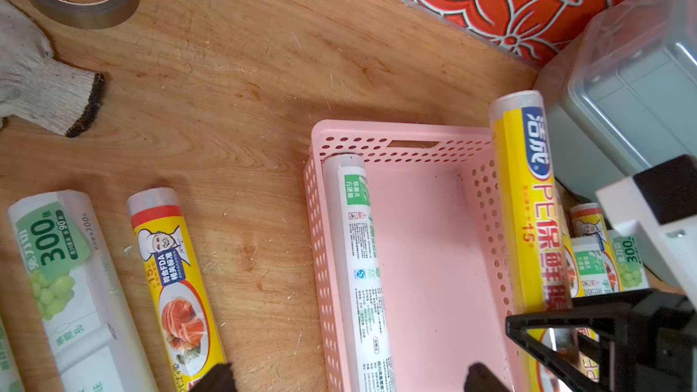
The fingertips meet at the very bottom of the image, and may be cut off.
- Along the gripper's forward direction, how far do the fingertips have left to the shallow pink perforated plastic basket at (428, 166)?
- 322 millimetres
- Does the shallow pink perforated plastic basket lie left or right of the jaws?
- right
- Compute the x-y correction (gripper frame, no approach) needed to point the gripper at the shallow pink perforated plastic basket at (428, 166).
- 114 millimetres to the right, 48 millimetres down
